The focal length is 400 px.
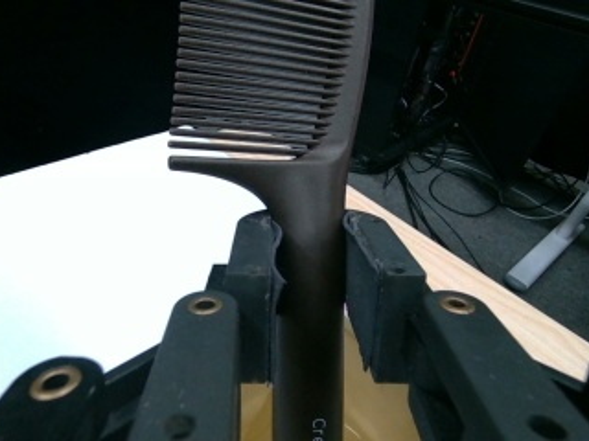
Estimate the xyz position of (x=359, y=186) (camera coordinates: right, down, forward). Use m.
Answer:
(0.248, -0.131, 1.548)

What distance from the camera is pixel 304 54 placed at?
0.094m

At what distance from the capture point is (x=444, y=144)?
71.29 inches

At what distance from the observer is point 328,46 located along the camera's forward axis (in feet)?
0.309

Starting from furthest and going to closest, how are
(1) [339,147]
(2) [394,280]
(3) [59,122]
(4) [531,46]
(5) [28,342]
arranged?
(4) [531,46] > (3) [59,122] > (5) [28,342] > (1) [339,147] > (2) [394,280]

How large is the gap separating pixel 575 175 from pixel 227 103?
1810mm

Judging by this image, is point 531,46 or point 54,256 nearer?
point 54,256

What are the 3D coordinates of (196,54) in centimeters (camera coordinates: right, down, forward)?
(-2.2, -3.8, 8.9)

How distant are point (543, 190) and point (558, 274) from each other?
48.3cm

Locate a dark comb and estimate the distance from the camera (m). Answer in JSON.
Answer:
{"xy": [304, 138], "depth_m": 0.093}

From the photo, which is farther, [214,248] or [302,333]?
[214,248]

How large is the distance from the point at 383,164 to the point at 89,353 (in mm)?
1477

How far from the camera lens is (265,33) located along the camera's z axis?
0.303ft

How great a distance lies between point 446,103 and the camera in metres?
1.747

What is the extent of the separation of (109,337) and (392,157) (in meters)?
1.503

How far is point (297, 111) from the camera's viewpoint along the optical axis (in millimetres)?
94

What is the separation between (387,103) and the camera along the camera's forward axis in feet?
4.927

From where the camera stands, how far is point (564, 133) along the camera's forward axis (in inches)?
58.93
